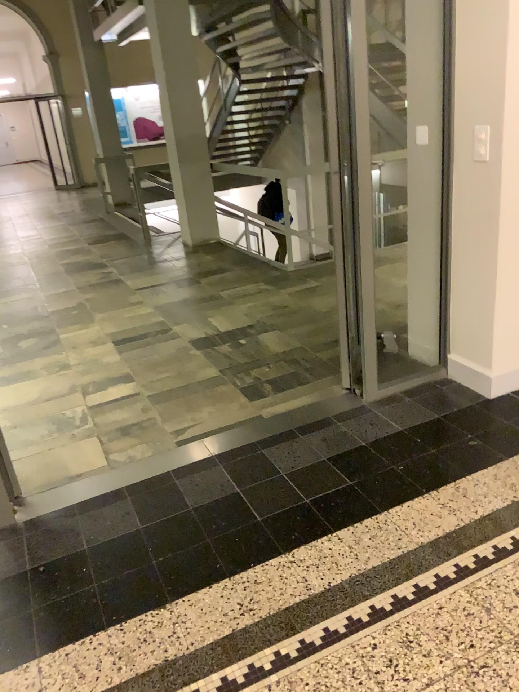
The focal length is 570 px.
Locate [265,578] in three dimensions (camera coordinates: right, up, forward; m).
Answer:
(0.02, -0.77, 1.83)

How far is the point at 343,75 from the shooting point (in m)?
2.30

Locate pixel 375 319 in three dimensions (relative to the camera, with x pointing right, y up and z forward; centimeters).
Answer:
(69, 11, 336)

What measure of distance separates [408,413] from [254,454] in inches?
29.3

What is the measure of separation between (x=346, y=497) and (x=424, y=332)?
4.05ft

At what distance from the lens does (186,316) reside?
170 inches

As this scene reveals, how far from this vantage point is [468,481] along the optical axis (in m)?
2.15

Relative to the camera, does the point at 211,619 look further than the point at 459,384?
No

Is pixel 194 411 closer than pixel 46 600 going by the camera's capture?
No

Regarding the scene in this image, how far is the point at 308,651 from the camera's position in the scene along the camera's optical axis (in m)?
1.56

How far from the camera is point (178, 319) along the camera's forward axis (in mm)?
4266

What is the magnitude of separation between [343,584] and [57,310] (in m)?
3.69

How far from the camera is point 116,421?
2883 mm

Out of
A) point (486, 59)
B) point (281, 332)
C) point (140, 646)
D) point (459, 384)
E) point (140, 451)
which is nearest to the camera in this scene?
point (140, 646)

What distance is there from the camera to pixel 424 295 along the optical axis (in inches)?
117

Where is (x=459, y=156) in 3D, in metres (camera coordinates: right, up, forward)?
(0.88, 0.80, 2.52)

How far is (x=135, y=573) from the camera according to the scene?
191 cm

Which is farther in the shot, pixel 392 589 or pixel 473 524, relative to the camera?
pixel 473 524

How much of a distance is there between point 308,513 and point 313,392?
938mm

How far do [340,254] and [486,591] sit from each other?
1556 mm

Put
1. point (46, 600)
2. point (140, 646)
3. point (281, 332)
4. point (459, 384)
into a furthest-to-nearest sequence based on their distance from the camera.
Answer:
point (281, 332) > point (459, 384) > point (46, 600) > point (140, 646)

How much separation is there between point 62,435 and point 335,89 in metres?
2.02

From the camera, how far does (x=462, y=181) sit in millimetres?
2533
